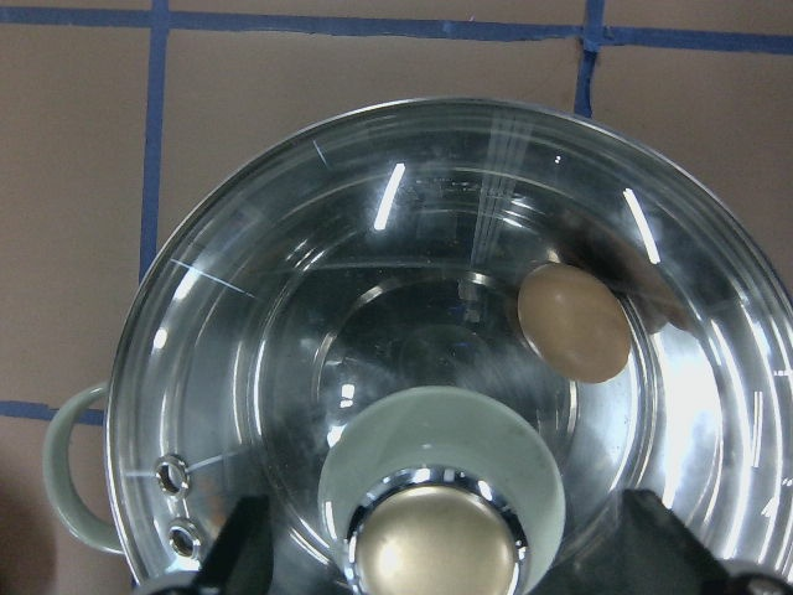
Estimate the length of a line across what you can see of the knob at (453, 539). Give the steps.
Physical span ~ 3.8 cm
Edge pixels: (356, 539), (513, 539)
Span in the image = 513 - 356 = 157 px
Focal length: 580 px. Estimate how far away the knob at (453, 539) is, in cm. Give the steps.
Depth = focal length * physical span / span in the image = 580 * 3.8 / 157 = 14.0 cm
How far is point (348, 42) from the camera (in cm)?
32.2
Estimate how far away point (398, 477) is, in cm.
14.2
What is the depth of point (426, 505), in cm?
13.7
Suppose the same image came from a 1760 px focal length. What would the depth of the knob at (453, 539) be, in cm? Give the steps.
Depth = focal length * physical span / span in the image = 1760 * 3.8 / 157 = 42.6 cm
